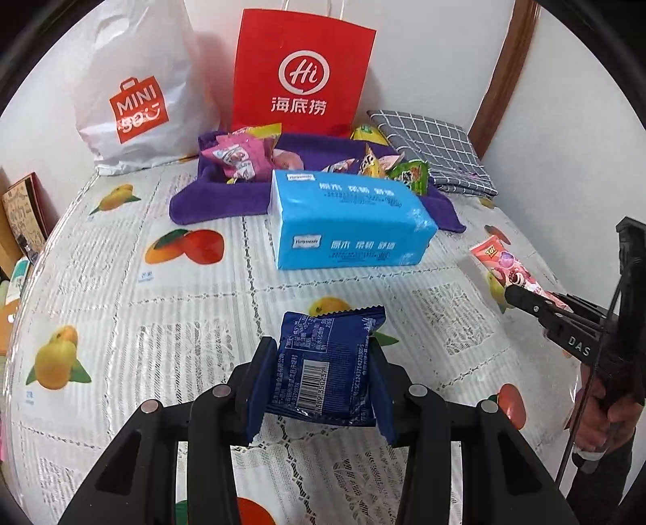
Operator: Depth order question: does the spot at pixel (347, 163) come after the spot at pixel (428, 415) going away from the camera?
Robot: yes
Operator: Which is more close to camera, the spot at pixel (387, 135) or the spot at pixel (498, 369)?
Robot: The spot at pixel (498, 369).
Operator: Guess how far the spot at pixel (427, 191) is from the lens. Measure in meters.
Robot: Roughly 0.341 meters from the viewpoint.
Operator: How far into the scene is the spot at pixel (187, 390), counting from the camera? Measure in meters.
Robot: Roughly 0.135 meters.
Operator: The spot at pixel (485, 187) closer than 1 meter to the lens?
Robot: yes
